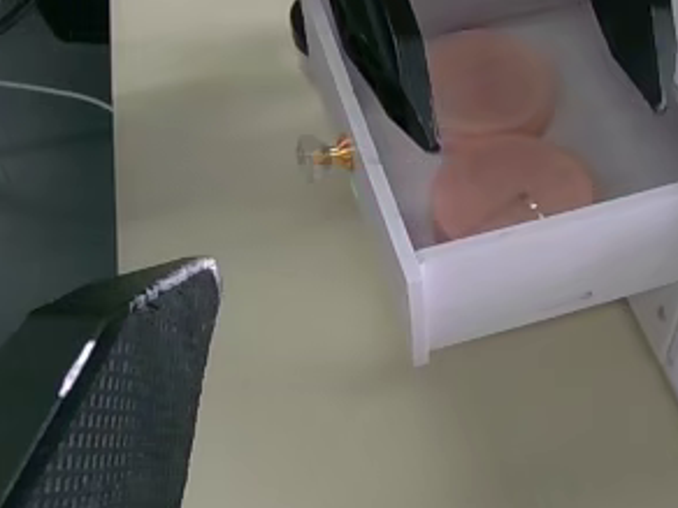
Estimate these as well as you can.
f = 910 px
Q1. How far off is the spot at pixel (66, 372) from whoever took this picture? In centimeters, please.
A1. Roughly 6.8 centimeters.

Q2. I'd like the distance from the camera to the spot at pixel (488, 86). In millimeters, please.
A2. 320 millimeters from the camera.

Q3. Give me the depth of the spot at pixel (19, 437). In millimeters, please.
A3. About 64 millimeters from the camera.

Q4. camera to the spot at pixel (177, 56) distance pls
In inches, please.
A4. 18.5 inches or so.

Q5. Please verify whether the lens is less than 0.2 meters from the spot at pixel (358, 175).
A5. Nope

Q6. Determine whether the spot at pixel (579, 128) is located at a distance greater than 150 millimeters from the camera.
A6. Yep

